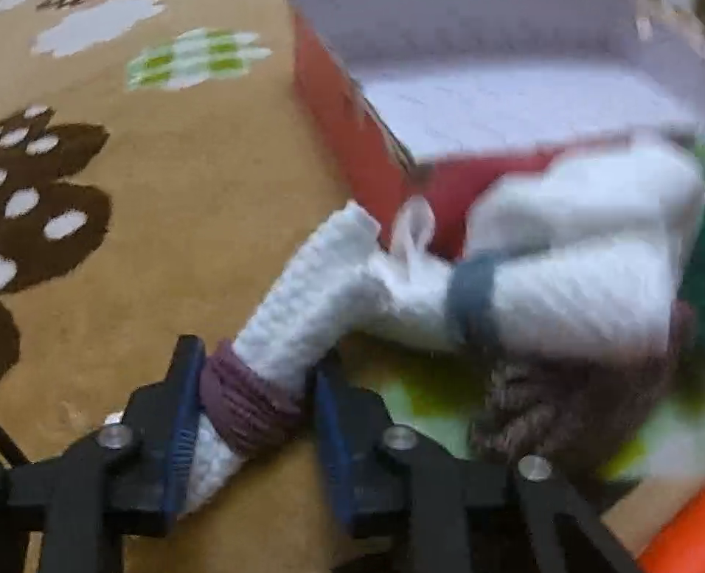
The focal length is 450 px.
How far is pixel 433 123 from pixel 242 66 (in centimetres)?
13.5

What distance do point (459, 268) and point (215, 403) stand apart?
0.225 feet

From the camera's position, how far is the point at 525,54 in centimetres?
27.8

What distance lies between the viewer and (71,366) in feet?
0.419

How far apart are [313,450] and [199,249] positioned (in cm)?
8.7

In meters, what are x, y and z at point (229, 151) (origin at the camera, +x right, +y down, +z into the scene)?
(-0.057, -0.064, 0.202)

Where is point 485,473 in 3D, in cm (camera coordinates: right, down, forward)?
(2.7, 3.7, 8.1)

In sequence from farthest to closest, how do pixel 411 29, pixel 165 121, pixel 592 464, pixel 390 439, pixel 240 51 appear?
pixel 240 51
pixel 411 29
pixel 165 121
pixel 592 464
pixel 390 439

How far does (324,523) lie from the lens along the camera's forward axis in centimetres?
10.8

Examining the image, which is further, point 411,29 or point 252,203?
point 411,29

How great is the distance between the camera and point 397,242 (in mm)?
133

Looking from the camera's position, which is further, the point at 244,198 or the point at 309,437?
the point at 244,198

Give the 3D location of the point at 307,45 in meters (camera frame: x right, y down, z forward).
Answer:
(-0.018, -0.115, 0.195)

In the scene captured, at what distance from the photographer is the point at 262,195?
18.3 centimetres

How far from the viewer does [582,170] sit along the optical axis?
4.63 inches

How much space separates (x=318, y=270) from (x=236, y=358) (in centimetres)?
2.9

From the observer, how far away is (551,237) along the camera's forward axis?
0.375 feet

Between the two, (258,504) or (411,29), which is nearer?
(258,504)

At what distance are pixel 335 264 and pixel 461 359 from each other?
0.056 metres

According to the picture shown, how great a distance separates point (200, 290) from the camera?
0.496 feet

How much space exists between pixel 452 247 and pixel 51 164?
0.679 ft

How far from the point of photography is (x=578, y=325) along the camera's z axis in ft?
0.300

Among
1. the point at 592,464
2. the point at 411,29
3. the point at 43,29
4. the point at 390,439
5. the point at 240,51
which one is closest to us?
the point at 390,439
